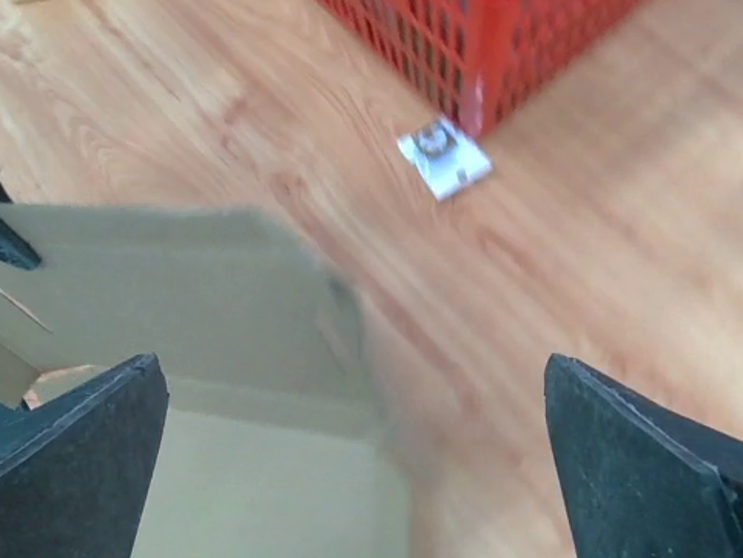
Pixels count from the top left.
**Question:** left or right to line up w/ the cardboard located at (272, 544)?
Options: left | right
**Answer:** left

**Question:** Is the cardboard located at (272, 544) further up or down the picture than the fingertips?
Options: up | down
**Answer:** down

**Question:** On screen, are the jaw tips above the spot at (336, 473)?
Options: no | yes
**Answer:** yes

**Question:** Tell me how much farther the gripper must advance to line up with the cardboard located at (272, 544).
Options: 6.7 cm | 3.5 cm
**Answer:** 6.7 cm

